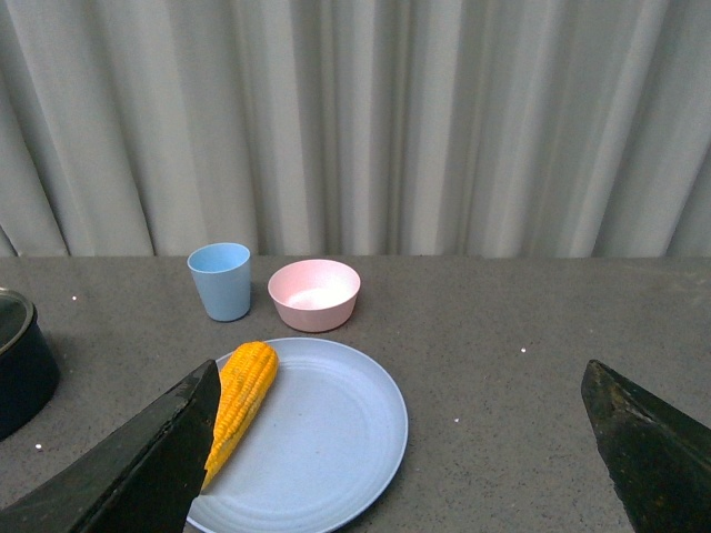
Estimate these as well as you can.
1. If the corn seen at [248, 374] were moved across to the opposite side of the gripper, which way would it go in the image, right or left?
right
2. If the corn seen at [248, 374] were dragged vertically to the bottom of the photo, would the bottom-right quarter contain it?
no
